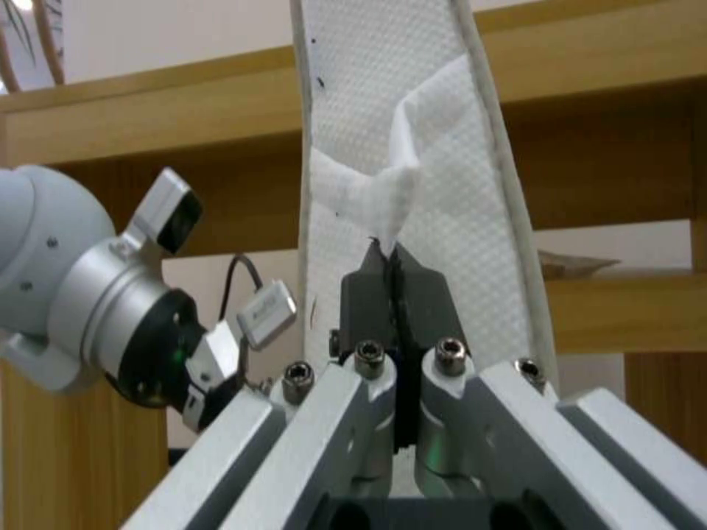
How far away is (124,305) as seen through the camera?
228 millimetres

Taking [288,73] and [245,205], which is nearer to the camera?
[288,73]

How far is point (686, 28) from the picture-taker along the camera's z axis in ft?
1.448

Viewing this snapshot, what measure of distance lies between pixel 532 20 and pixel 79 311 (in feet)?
1.792

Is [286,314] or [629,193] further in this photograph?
[629,193]

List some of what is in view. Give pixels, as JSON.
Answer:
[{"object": "upright white slipper", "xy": [442, 191]}]

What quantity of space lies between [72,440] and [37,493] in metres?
0.081

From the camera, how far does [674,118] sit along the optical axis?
0.721 meters

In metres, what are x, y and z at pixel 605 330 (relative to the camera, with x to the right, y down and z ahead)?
(0.387, 0.082, 0.549)

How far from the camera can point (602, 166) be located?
2.454 ft

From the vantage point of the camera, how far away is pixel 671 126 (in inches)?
28.51

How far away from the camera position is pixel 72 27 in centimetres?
129.7

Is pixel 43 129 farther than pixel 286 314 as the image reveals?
Yes

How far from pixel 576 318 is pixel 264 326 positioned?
51.7 cm

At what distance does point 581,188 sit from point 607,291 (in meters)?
0.271

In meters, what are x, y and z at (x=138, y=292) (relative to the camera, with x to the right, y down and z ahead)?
(-0.146, 0.016, 0.236)

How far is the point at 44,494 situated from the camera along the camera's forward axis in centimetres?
65.9

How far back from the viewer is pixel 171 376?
0.745ft
